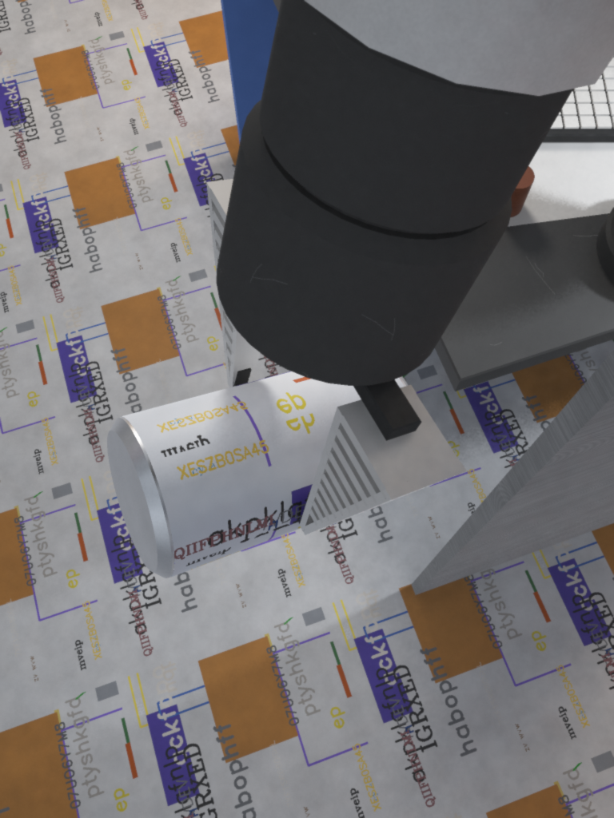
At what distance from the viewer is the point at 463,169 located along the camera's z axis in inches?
5.83

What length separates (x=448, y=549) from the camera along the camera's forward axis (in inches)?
37.34

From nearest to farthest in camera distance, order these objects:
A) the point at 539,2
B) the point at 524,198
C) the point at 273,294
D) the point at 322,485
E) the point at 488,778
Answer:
the point at 539,2
the point at 273,294
the point at 322,485
the point at 524,198
the point at 488,778

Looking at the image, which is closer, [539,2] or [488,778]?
[539,2]

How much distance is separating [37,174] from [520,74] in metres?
1.726

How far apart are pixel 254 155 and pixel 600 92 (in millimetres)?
831

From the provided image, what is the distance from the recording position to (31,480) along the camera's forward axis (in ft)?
4.496

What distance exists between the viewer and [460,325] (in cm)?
75.2

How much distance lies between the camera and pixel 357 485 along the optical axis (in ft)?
0.711

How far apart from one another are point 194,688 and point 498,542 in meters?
0.603

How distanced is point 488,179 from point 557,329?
0.638m

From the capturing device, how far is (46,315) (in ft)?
4.941

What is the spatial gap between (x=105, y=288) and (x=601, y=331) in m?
1.091

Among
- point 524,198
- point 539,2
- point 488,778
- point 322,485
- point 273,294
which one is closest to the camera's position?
point 539,2

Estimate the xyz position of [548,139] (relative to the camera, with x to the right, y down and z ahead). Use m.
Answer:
(0.283, -0.316, 0.835)

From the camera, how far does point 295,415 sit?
0.281 m

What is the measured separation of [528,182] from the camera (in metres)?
0.760

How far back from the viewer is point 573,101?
84.4cm

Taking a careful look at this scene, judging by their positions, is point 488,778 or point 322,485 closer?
point 322,485

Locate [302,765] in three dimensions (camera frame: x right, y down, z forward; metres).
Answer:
(-0.007, 0.591, 1.182)

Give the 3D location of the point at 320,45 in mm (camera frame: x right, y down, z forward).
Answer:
(3, -70, 138)

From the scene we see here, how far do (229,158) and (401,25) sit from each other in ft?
5.361
